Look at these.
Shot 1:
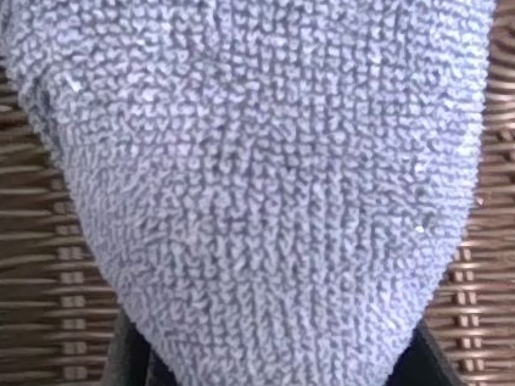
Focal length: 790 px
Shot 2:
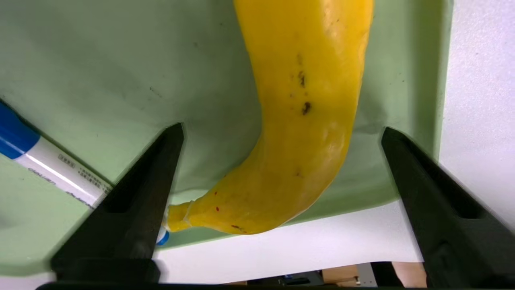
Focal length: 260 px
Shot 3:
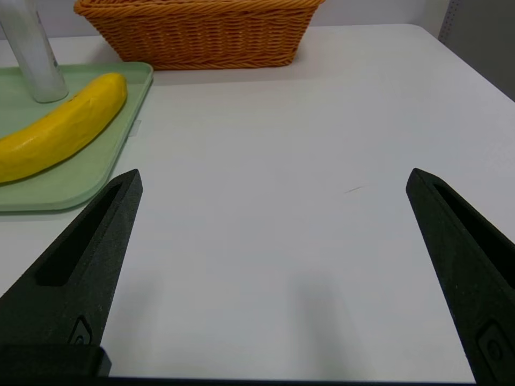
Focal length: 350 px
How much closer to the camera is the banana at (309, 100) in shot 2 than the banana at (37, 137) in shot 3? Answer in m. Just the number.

0.204

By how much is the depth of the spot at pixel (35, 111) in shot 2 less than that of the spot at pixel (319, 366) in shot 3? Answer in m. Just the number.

0.057

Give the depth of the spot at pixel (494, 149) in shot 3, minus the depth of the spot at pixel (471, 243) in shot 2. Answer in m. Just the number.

0.248

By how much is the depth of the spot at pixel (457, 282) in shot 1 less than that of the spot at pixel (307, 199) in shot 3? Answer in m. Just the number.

0.056

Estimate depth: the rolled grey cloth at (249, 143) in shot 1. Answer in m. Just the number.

0.087

